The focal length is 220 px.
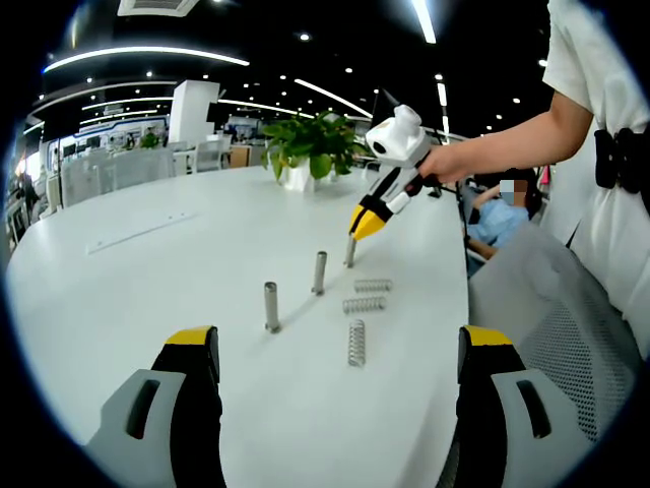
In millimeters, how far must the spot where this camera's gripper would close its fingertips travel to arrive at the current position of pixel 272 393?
91

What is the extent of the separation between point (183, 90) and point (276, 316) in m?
6.223

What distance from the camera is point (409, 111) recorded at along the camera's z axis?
23.4 centimetres

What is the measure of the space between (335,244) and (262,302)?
0.665ft

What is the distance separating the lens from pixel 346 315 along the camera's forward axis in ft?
0.799

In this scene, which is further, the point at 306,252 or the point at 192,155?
the point at 192,155

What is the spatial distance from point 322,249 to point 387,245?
0.475ft

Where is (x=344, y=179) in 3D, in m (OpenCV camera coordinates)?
(0.065, -0.328, 1.158)

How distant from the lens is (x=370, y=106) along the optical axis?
5330 mm

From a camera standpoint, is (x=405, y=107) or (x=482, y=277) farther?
(x=482, y=277)

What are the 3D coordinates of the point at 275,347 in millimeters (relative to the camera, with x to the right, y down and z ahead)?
(-56, 106, 186)

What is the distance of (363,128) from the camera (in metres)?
5.488

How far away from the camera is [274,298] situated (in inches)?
7.28

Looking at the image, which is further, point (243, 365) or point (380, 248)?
point (380, 248)

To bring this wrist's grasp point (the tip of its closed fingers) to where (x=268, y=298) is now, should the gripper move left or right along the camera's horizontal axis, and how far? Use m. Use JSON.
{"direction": "left", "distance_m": 0.062}

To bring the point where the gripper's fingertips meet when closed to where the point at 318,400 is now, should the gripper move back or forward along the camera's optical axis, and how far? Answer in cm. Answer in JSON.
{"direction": "forward", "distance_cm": 2.6}

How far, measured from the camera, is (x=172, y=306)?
194mm

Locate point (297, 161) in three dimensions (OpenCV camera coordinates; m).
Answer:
(-0.123, -0.265, 0.695)

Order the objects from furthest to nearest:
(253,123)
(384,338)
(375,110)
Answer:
(253,123) → (375,110) → (384,338)

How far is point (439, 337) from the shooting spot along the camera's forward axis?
220 mm

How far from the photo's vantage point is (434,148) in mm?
270

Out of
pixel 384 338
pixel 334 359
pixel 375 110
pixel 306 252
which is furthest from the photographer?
pixel 375 110

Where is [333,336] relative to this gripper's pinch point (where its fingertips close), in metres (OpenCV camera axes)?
(-0.003, 0.044, 0.096)

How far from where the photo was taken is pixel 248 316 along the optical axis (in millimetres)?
215

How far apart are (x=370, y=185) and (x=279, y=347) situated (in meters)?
1.015

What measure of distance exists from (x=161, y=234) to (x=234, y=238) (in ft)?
0.545

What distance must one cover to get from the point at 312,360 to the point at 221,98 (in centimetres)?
713.1
